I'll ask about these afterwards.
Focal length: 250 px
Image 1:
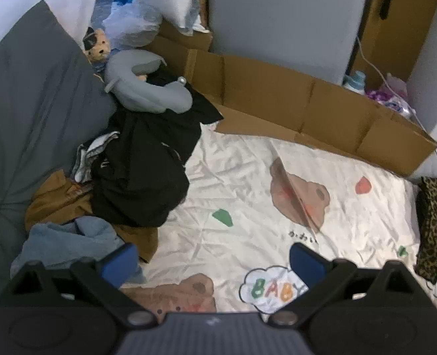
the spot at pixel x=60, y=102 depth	52.7 centimeters.
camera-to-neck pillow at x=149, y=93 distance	65.2 centimeters.
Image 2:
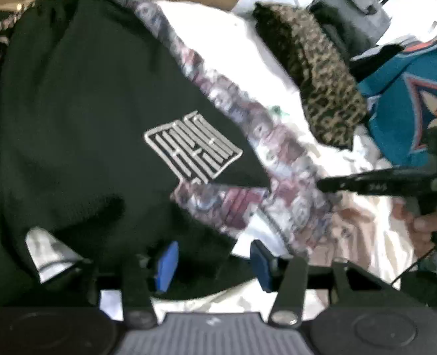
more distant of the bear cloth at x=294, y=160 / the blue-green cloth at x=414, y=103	The blue-green cloth.
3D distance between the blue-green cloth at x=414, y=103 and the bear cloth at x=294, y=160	39.0 centimeters.
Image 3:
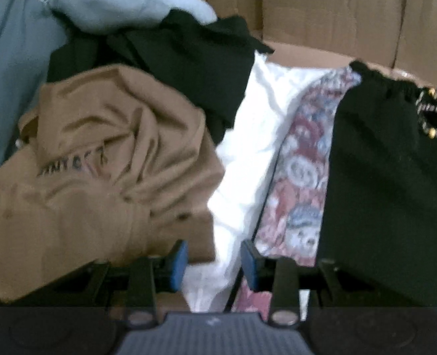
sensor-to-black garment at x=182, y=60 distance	24.6 centimeters.
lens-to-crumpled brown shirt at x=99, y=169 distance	19.7 centimeters.
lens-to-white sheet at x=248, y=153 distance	24.5 centimeters.
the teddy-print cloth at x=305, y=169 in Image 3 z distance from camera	22.2 centimeters.
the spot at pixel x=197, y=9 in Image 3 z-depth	27.9 centimeters.
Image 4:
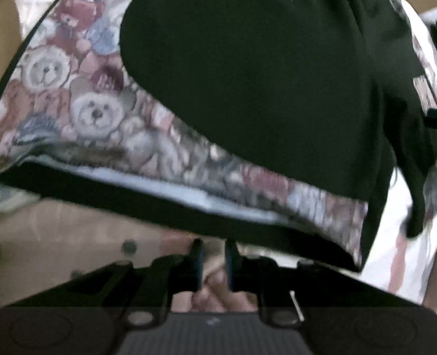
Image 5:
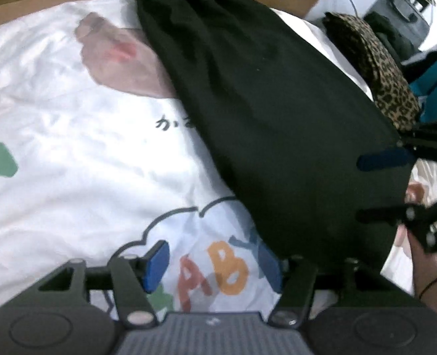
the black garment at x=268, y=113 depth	26.4 centimeters.
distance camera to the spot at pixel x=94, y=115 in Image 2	20.8 centimeters.
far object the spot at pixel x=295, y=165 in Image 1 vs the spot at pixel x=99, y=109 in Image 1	The spot at pixel x=295, y=165 in Image 1.
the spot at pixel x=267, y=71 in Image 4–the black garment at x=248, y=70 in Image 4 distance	1.7 centimeters.
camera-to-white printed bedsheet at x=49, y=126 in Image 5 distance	19.9 centimeters.
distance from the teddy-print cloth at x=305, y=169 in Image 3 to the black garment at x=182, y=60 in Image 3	17.2 centimeters.
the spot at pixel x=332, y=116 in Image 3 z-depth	25.4 centimeters.
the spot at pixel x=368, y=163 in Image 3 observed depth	22.4 centimeters.
